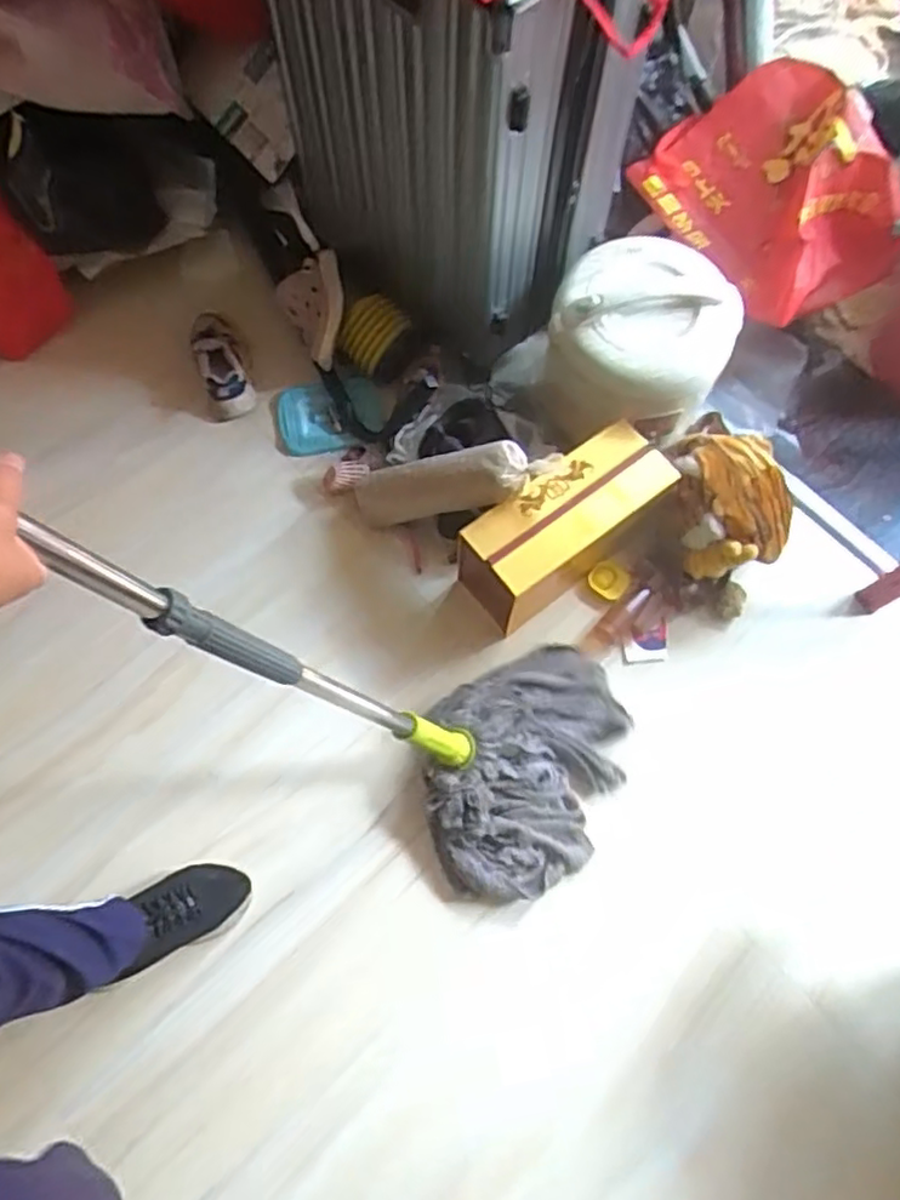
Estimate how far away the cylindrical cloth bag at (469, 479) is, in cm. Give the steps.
Endpoints: (355, 504), (561, 457)
Physical span ~ 31.0 cm
Span in the image = sqrt((561 - 355)**2 + (504 - 457)**2) = 211 px
Focal length ~ 780 px
Distance from the camera = focal length * physical span / span in the image = 780 * 31.0 / 211 = 114.6 cm
